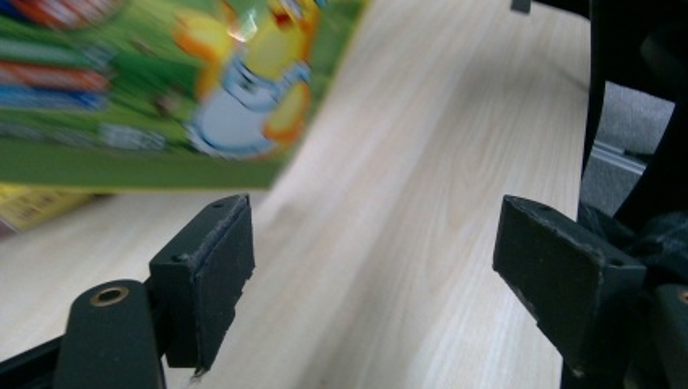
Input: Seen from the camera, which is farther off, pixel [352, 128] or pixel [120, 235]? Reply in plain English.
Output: Between pixel [352, 128] and pixel [120, 235], the one lying at greater depth is pixel [352, 128].
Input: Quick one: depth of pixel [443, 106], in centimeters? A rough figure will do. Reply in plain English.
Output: Pixel [443, 106] appears at a camera distance of 27 cm.
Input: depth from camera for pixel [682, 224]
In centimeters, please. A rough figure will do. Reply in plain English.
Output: Pixel [682, 224] appears at a camera distance of 27 cm.
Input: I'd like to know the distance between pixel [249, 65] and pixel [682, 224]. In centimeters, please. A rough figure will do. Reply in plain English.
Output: From pixel [249, 65] to pixel [682, 224] it is 33 cm.
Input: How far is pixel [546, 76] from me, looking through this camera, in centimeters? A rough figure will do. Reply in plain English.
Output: Looking through the camera, pixel [546, 76] is about 32 cm away.
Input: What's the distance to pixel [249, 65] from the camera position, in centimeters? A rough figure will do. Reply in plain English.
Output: Pixel [249, 65] is at a depth of 13 cm.
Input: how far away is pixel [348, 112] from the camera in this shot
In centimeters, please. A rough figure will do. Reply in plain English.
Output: Pixel [348, 112] lies at roughly 26 cm from the camera.
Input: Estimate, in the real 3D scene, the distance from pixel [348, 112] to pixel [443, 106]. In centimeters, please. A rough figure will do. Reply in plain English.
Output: Between pixel [348, 112] and pixel [443, 106], the distance is 8 cm.
